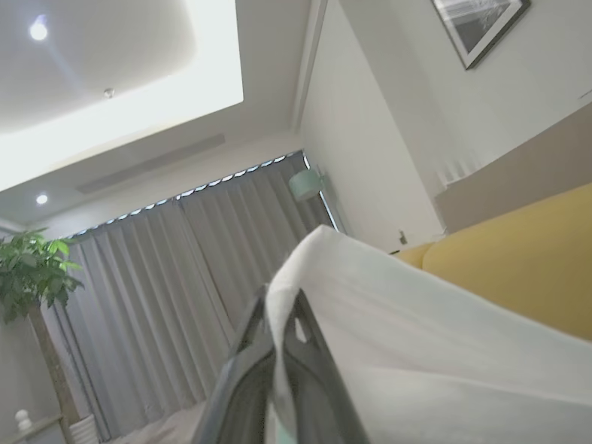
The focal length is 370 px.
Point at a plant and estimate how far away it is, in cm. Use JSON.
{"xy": [23, 277], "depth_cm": 275.3}
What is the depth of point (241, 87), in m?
2.952
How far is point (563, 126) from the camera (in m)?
1.085
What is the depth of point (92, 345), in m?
3.586
